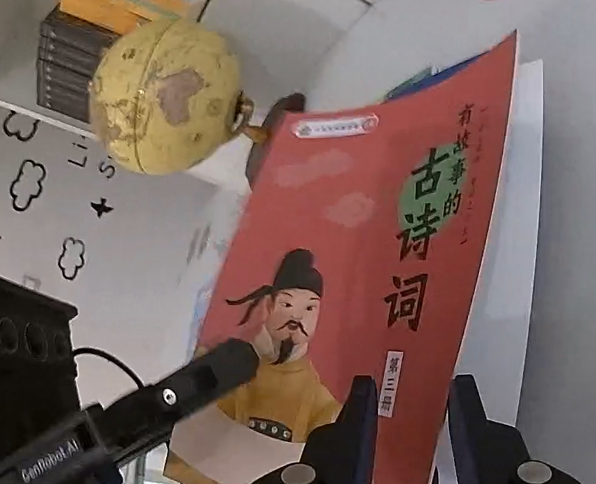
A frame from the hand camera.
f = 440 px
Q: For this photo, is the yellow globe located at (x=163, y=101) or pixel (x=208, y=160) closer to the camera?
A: That would be the yellow globe located at (x=163, y=101).
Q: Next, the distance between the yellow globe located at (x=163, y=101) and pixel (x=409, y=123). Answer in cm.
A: That's roughly 30.8 cm.
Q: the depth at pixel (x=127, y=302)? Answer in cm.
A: The camera is 177.2 cm from pixel (x=127, y=302).
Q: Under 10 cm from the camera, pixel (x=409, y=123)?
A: no
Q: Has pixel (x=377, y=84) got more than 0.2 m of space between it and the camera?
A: yes
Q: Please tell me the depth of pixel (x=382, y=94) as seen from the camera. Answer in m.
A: Maybe 0.338 m.
